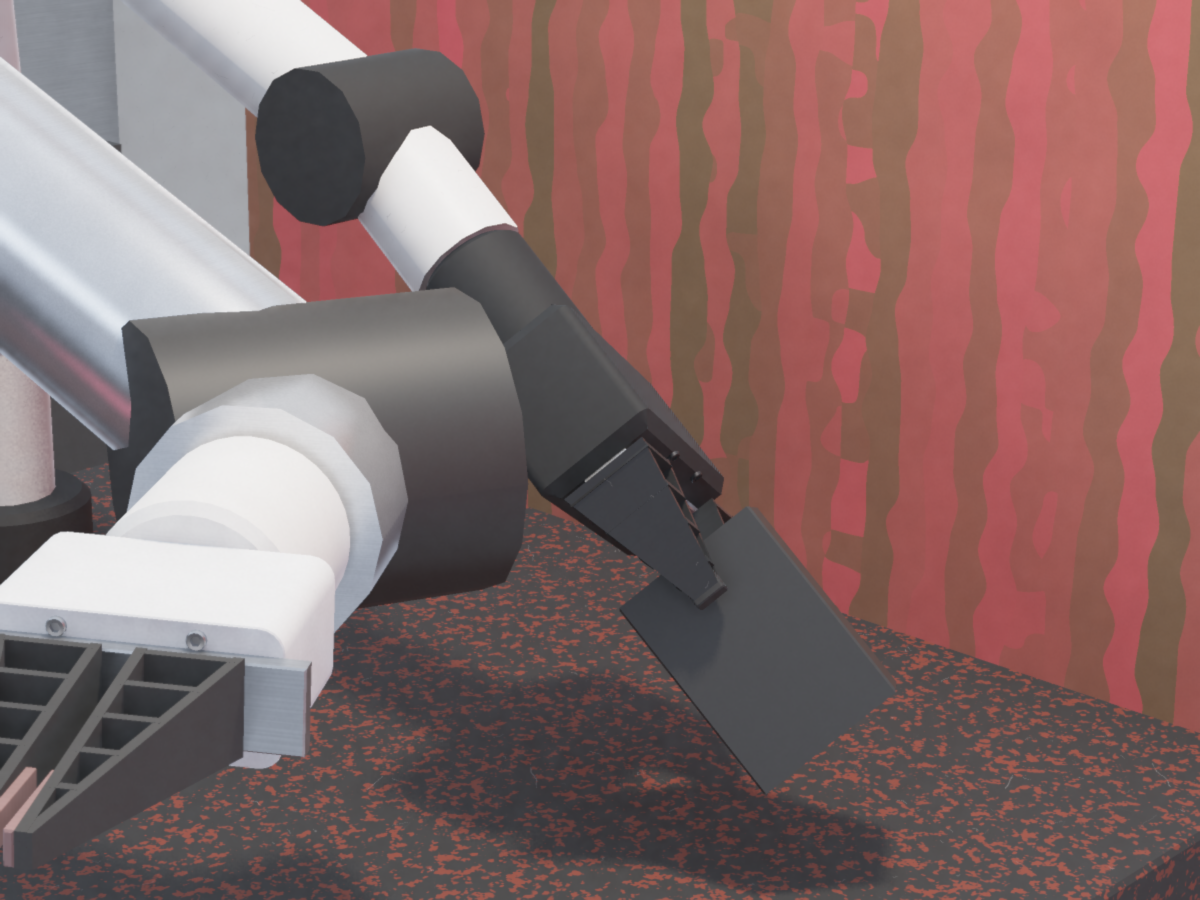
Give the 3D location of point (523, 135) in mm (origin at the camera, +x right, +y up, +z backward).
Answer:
(-37, 151, -1203)

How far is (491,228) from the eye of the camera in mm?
936

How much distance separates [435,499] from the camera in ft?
2.425

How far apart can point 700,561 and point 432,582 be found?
0.407 ft

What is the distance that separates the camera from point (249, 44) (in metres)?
0.972

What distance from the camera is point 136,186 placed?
2.585ft

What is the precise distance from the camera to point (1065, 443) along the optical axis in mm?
1026

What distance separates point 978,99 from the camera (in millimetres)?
1018

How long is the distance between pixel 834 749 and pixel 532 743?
0.120 meters

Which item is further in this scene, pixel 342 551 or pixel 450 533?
pixel 450 533

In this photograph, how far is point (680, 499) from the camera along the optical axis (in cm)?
86.5

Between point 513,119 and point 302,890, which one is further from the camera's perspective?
point 513,119

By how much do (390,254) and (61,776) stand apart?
0.443 metres

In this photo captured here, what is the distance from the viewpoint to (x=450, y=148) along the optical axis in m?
0.955

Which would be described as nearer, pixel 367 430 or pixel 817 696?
pixel 367 430

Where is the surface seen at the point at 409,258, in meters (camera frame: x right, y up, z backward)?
(-0.071, 0.072, -0.937)

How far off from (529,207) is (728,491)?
0.173 metres
